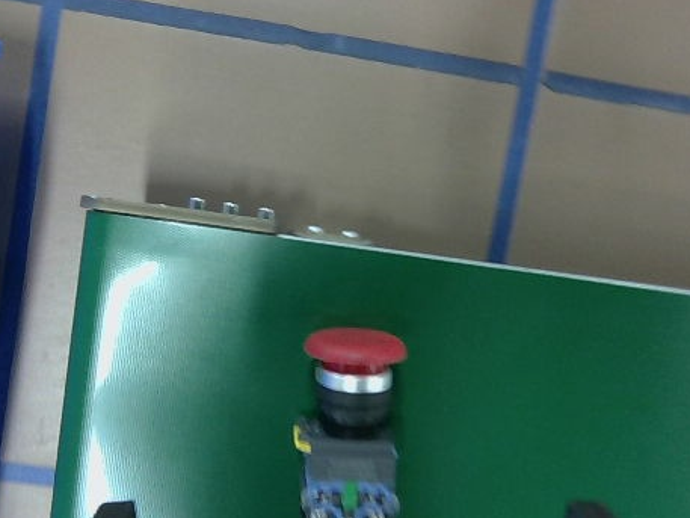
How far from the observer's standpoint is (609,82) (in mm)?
364

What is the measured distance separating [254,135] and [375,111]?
2.43 inches

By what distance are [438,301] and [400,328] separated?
1.9cm

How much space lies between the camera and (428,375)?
0.965ft

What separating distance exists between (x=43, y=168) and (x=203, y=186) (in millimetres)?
79

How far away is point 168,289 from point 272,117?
0.114 m

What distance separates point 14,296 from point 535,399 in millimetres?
252

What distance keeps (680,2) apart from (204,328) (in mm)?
289

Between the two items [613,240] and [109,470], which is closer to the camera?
[109,470]

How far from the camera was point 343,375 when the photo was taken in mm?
282

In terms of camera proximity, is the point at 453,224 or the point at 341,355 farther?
the point at 453,224

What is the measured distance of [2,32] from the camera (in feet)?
1.094

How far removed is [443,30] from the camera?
354 millimetres

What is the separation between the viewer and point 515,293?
11.63 inches

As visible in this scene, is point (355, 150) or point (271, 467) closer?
point (271, 467)

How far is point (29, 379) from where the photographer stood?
34.4 centimetres

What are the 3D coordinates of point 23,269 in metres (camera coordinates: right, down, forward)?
(-0.160, 0.005, 0.341)

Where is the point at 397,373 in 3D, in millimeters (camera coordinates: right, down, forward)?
(22, 48, 293)

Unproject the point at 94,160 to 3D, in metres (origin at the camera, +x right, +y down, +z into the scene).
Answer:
(-0.124, -0.049, 0.341)

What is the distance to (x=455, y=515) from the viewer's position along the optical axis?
0.981ft

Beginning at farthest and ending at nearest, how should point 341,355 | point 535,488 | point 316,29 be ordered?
1. point 316,29
2. point 535,488
3. point 341,355

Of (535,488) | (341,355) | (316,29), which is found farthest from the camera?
(316,29)

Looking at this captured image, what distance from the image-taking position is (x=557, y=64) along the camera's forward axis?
361 mm
